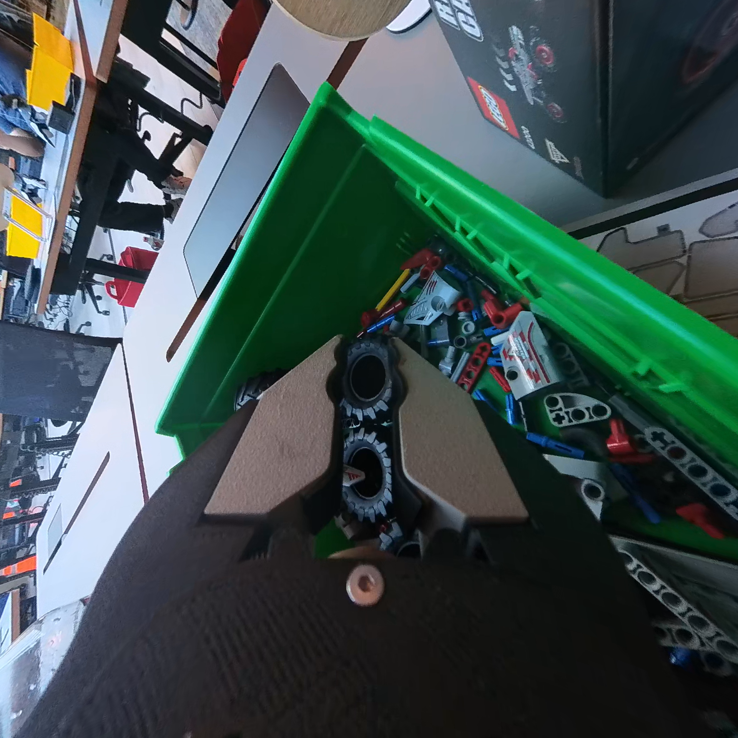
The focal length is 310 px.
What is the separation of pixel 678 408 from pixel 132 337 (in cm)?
69.3

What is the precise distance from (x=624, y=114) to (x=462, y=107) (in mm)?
118

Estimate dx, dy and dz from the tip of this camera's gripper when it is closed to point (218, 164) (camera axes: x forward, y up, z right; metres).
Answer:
(0.227, 0.235, -0.184)

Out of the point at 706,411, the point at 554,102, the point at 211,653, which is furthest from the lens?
the point at 554,102

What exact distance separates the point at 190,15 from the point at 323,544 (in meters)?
3.637

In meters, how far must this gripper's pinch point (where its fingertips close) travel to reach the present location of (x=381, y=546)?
0.115

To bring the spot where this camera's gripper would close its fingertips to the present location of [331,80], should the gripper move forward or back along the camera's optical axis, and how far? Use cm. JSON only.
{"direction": "forward", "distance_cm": 11.1}

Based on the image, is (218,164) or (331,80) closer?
(331,80)

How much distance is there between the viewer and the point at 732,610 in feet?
0.358

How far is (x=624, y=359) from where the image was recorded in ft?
0.315

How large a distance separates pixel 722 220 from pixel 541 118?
0.082m

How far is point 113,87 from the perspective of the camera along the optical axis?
50.00 inches

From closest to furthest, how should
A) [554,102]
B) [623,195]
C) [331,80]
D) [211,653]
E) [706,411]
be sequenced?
[211,653]
[706,411]
[554,102]
[623,195]
[331,80]

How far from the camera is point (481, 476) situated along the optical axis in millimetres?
72

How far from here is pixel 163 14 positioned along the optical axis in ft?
3.408

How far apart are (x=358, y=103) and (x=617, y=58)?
0.712 feet

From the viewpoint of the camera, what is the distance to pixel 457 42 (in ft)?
0.438

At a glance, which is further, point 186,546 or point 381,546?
point 381,546

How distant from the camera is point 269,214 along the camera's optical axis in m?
0.135

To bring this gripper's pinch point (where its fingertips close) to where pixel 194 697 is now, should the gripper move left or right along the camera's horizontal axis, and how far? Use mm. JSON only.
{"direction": "left", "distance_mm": 22}

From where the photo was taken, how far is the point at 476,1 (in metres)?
0.102

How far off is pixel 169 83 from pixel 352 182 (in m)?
3.440

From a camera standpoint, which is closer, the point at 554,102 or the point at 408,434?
the point at 408,434

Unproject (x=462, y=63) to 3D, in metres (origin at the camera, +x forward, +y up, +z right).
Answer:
(0.146, 0.144, 0.044)

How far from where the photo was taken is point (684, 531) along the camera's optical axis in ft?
0.405

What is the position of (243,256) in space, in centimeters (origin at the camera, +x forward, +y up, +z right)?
(14.4, 5.2, -5.8)

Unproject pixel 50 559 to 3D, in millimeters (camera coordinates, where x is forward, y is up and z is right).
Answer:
(956, -588, -982)
